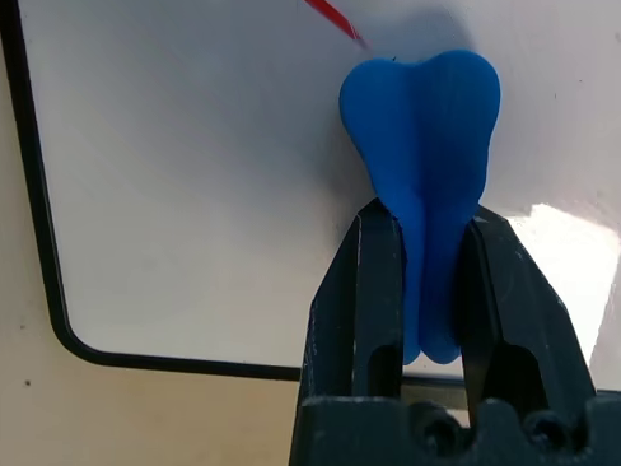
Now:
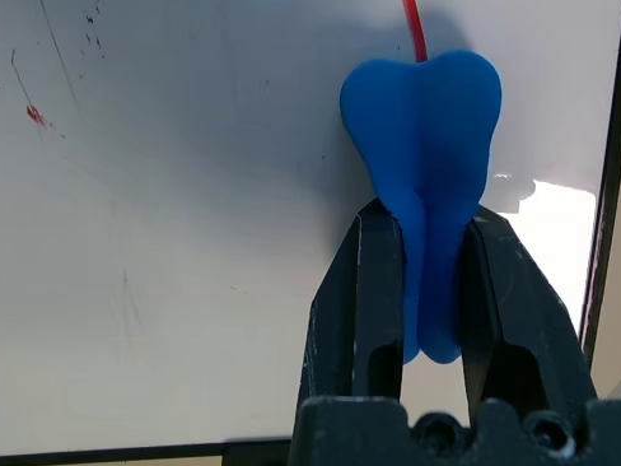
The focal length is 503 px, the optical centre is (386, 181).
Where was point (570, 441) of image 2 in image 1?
on the gripper
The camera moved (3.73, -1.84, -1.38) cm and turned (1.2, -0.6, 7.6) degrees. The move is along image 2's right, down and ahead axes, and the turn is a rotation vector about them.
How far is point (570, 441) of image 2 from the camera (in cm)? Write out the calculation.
Same point in image 1: it moves with the camera, so can't triangulate
Depth by eye ≈ 6.2 cm
